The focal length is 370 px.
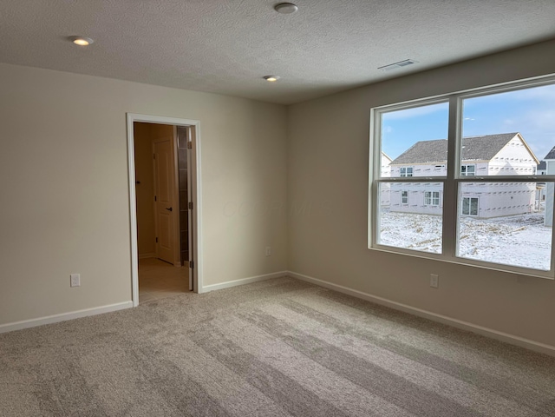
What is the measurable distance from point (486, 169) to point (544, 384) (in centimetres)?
170

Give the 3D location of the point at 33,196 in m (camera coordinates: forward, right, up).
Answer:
(3.45, -2.25, 0.11)

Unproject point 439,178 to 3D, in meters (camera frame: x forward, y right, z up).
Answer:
(3.61, 1.56, 0.29)

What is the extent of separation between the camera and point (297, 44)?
2848 millimetres

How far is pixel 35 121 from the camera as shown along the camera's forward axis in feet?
11.2

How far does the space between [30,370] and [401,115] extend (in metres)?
3.97

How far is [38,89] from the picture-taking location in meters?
3.43

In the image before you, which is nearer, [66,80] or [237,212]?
[66,80]

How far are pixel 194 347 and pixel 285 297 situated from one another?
1489 millimetres

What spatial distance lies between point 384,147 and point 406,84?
68 centimetres

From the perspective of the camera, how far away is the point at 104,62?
10.6ft

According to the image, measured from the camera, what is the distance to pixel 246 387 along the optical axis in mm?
2475

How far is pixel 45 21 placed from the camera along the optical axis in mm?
2393

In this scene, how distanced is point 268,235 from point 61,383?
3.06 meters

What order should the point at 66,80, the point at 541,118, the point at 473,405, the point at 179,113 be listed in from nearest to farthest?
the point at 473,405
the point at 541,118
the point at 66,80
the point at 179,113

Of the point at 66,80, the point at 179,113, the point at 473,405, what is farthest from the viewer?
the point at 179,113

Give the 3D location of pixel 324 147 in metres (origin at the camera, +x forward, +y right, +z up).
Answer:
(4.64, 0.59, 0.76)

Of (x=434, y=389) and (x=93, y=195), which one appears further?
(x=93, y=195)

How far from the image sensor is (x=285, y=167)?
17.2 ft

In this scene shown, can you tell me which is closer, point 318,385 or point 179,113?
point 318,385

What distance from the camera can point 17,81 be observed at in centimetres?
333

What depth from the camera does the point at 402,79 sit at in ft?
12.4

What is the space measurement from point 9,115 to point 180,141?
266 cm
